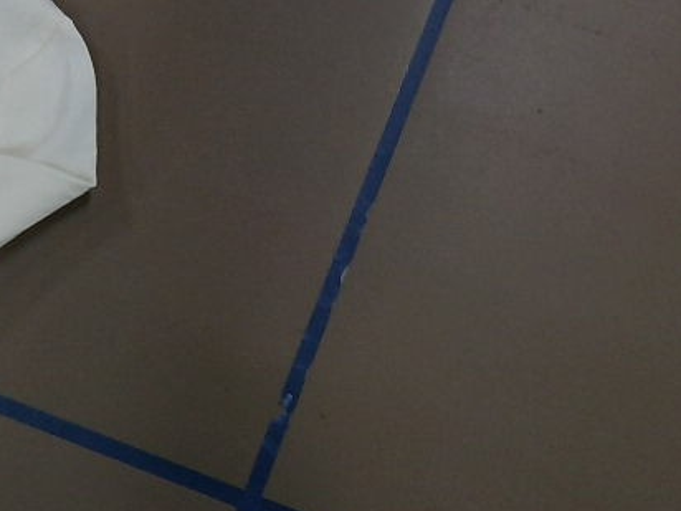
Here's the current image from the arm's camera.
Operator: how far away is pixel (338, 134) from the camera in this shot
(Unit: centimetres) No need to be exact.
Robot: 44
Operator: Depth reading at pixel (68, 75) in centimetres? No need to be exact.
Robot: 43
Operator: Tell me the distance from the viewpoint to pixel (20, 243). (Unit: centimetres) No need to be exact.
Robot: 42
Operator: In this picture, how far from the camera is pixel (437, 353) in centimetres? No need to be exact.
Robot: 43
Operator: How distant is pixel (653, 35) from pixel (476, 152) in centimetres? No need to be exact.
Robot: 13
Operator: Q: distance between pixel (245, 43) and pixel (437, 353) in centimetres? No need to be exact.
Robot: 21
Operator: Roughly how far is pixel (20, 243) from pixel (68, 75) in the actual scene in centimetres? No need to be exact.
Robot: 10
